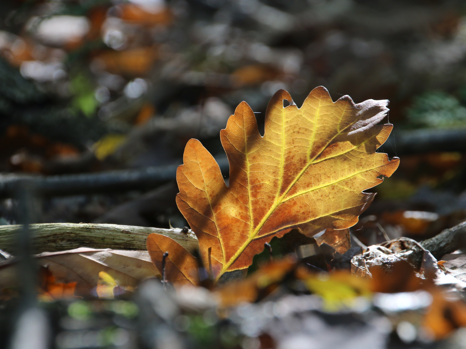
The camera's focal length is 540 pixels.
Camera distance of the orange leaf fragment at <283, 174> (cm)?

20.3 cm from the camera.

